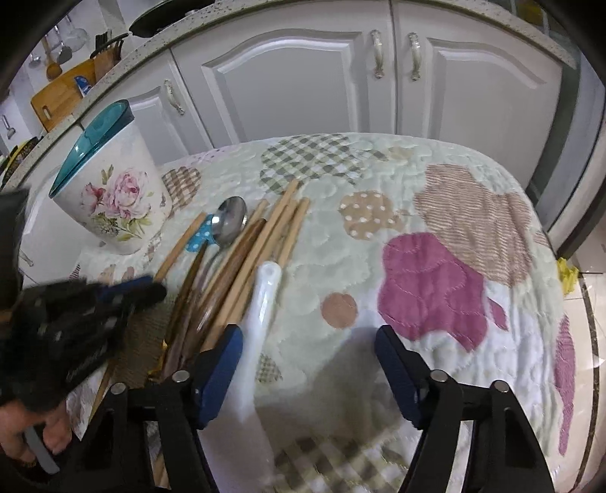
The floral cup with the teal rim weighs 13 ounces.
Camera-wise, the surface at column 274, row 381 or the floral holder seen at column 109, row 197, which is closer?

The surface at column 274, row 381

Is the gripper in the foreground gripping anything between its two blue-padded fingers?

No, nothing is between them.

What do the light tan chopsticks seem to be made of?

Wood or bamboo.

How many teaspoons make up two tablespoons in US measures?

Two US tablespoons equal six teaspoons.

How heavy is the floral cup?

The floral cup weighs 13 ounces.

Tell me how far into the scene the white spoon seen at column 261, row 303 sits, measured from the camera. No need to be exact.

~13 centimetres

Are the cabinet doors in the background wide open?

No, they're closed.

